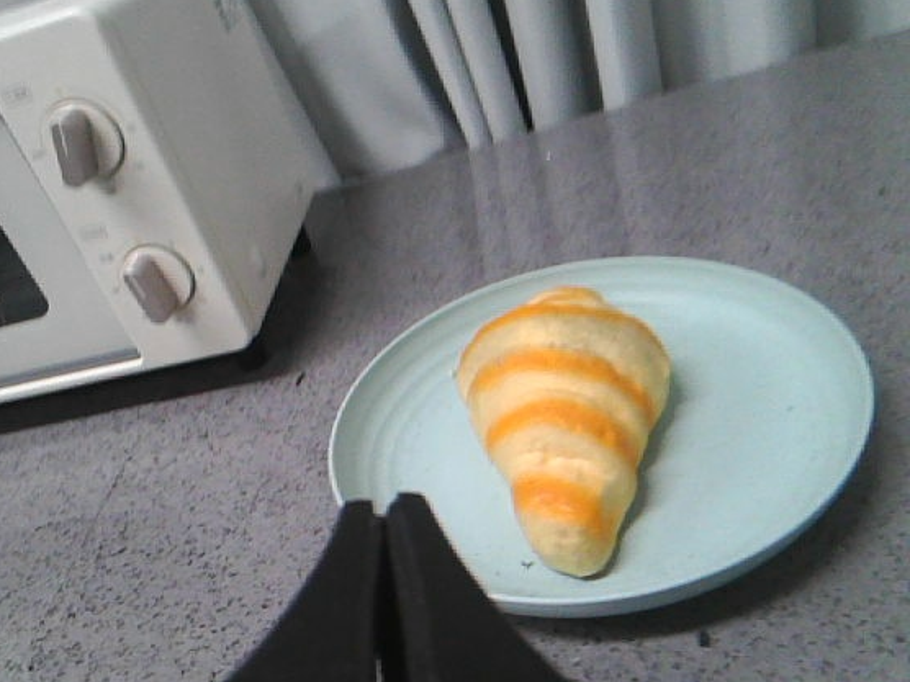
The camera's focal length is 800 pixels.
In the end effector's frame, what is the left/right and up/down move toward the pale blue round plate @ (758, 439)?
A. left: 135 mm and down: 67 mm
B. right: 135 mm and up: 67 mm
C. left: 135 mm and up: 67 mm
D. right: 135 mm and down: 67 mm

D

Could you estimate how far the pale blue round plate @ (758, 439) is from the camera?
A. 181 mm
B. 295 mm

B

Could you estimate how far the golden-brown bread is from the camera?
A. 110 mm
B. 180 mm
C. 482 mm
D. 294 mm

D

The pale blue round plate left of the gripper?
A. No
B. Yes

A

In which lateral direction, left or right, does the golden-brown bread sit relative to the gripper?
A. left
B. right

B

